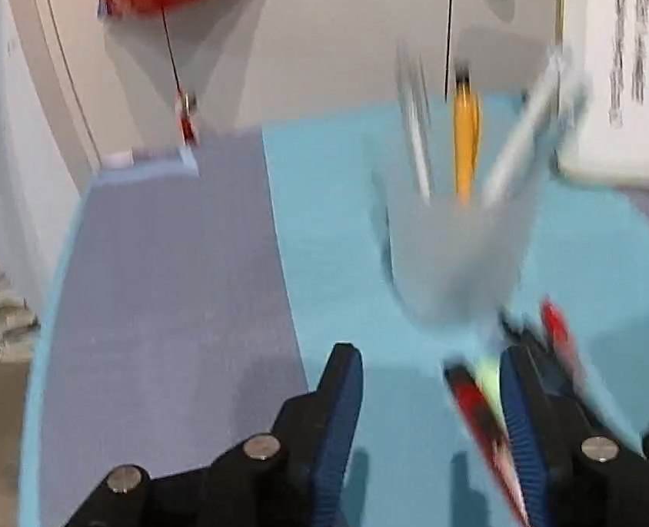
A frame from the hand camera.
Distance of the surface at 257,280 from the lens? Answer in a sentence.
The distance from the camera to the surface at 257,280 is 29.3 centimetres.
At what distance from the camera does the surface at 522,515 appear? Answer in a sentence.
Looking through the camera, the surface at 522,515 is about 17.2 centimetres away.
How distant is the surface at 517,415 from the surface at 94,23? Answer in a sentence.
In the real scene, the surface at 94,23 and the surface at 517,415 are separated by 62.6 centimetres, point to point.
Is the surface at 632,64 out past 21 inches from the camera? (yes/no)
No.
